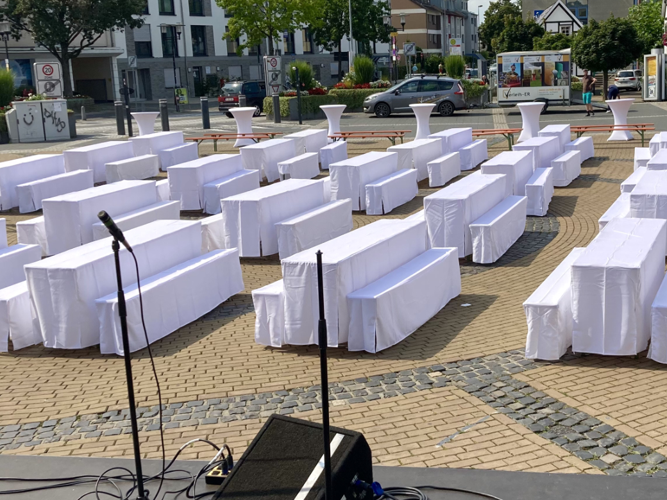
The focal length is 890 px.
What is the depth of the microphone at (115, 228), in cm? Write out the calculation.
Edges: (102, 210), (129, 251)
True span across the line of sight ≈ 23.5 cm
Apparent span = √((129 − 102)² + (251 − 210)²) = 49 px
Distance from the camera = focal length × true span / apparent span = 890 × 23.5 / 49 = 426.8 cm
